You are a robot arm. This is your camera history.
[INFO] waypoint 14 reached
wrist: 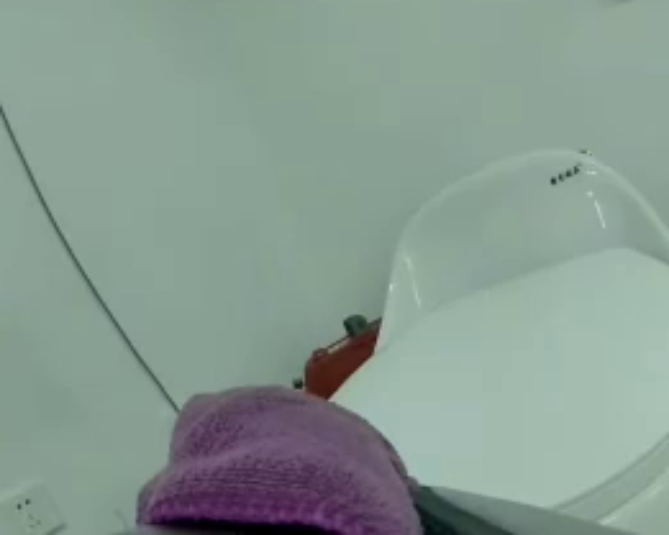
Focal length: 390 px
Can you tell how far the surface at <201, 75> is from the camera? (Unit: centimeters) I'd estimate 116.1 cm.
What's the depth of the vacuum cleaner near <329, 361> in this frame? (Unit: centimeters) The vacuum cleaner near <329, 361> sits about 79.8 cm away.
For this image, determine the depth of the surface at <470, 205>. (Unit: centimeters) 61.0 cm from the camera.
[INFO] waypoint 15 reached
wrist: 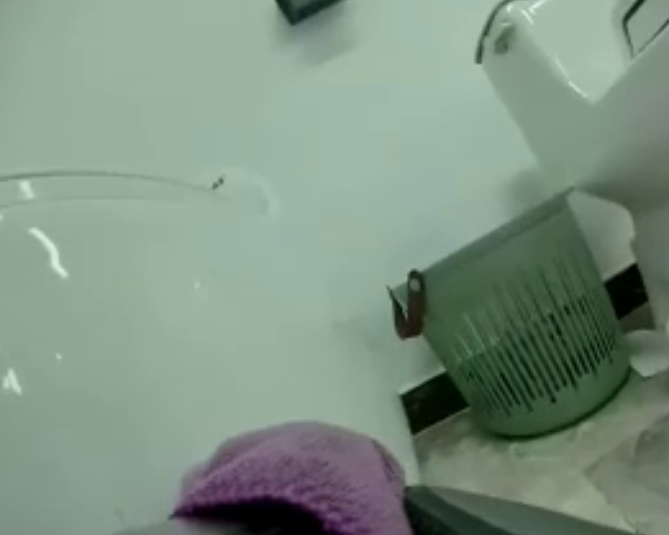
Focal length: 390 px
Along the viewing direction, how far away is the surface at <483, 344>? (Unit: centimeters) Roughly 53.1 cm from the viewpoint.
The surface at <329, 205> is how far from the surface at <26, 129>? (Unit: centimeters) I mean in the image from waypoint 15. Around 105.0 cm.
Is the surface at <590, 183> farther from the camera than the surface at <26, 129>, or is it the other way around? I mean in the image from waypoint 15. The surface at <26, 129> is farther.
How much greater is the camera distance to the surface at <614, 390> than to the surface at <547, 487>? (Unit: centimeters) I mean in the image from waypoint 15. Around 9.2 cm, I think.
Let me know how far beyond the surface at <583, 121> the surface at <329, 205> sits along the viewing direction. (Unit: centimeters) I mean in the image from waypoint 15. 42.6 cm farther.
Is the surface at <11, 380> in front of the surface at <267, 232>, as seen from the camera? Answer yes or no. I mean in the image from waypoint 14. Yes
